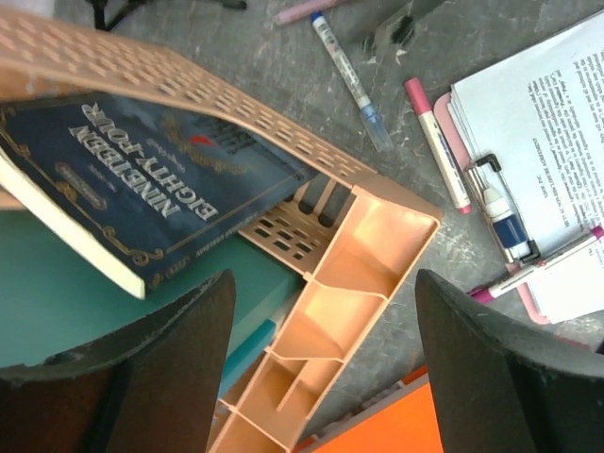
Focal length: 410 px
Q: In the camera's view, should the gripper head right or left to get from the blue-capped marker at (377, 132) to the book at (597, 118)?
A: Right.
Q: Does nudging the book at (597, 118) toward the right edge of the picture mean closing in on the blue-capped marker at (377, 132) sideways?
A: No.
